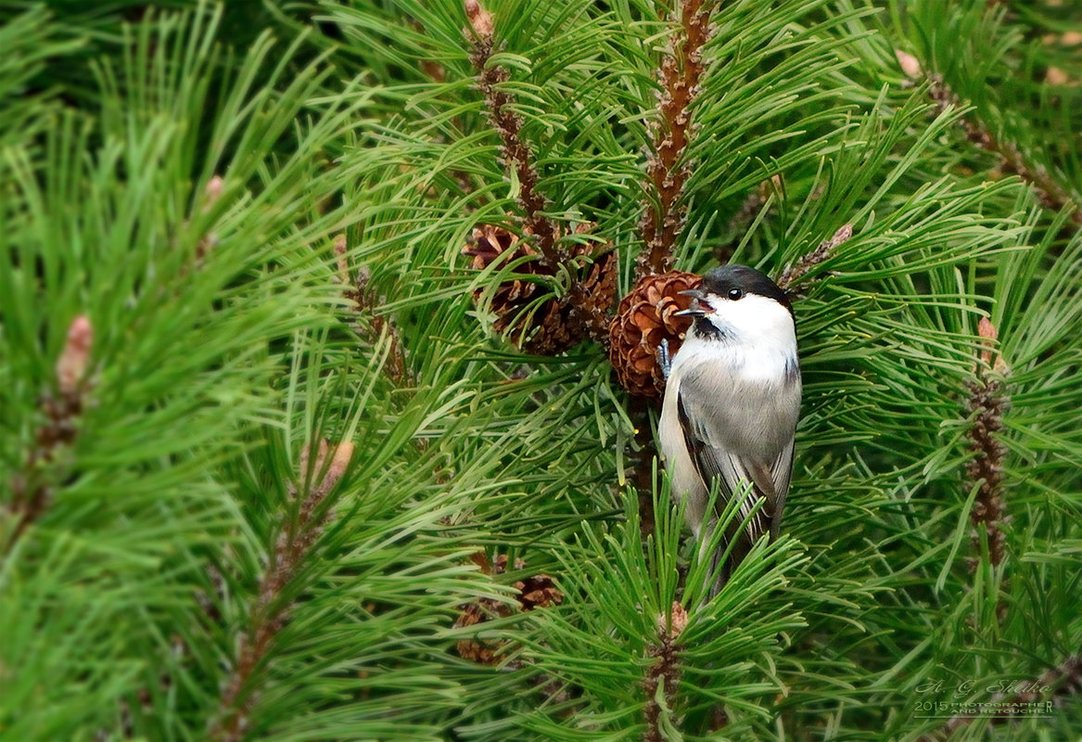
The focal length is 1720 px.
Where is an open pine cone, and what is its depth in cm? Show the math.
Location: (553, 312)
Endpoints: (462, 251), (604, 324)
Apparent span = sqrt((604 - 462)**2 + (324 - 251)**2) = 160 px
Real span ~ 4.6 cm
Depth = focal length * real span / apparent span = 1720 * 4.6 / 160 = 49.4 cm
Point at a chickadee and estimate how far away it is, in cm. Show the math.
Location: (732, 408)
Endpoints: (717, 593), (739, 265)
Apparent span = sqrt((739 - 717)**2 + (593 - 265)**2) = 329 px
Real span ~ 11.8 cm
Depth = focal length * real span / apparent span = 1720 * 11.8 / 329 = 61.7 cm
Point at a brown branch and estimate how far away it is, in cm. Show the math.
Location: (986, 447)
Endpoints: (985, 317), (993, 564)
Apparent span = sqrt((993 - 985)**2 + (564 - 317)**2) = 247 px
Real span ~ 7.2 cm
Depth = focal length * real span / apparent span = 1720 * 7.2 / 247 = 50.1 cm
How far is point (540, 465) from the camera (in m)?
0.500
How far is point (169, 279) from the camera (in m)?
0.349
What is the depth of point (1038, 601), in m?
0.473
